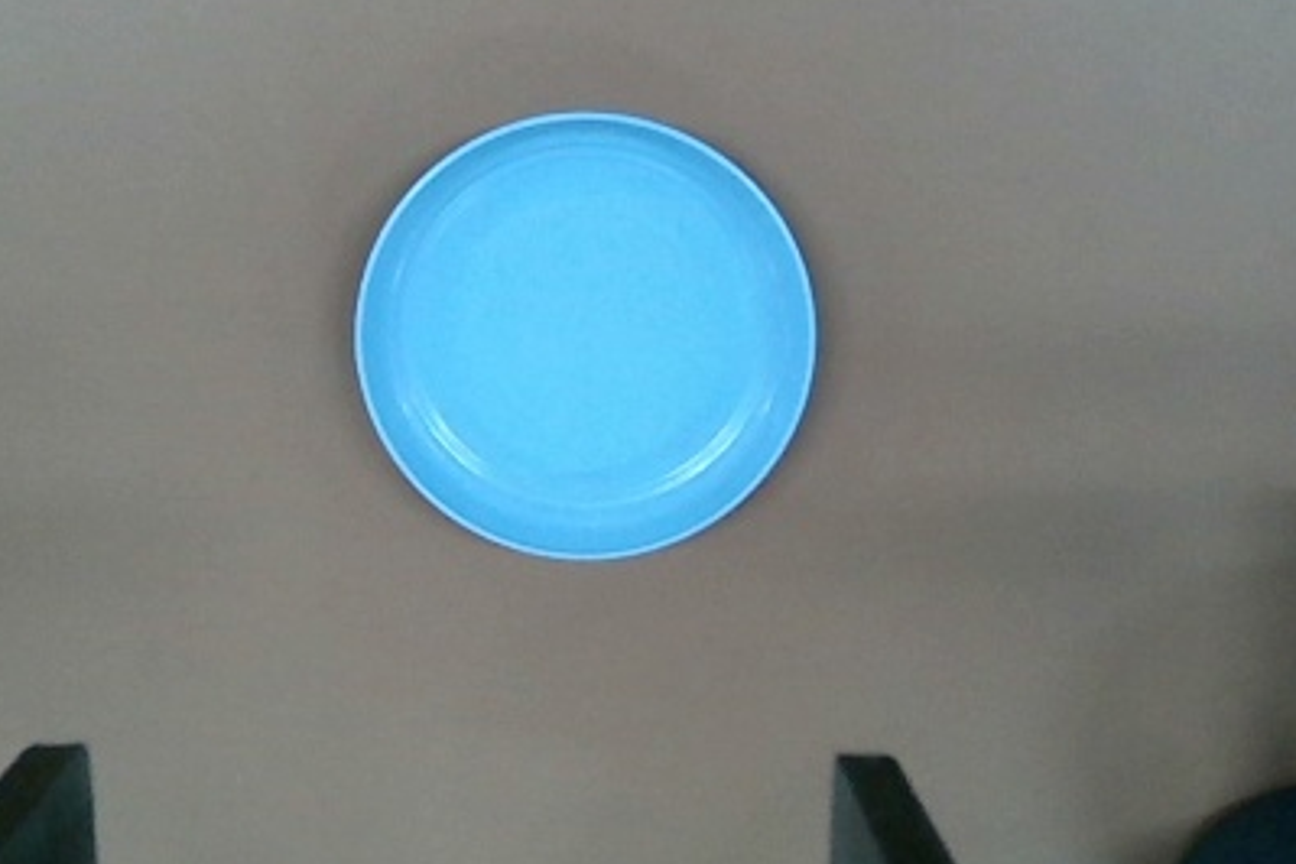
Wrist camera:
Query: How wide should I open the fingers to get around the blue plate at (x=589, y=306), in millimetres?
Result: Probably around 199 millimetres.
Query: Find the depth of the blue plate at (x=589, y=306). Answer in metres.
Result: About 0.559 metres.
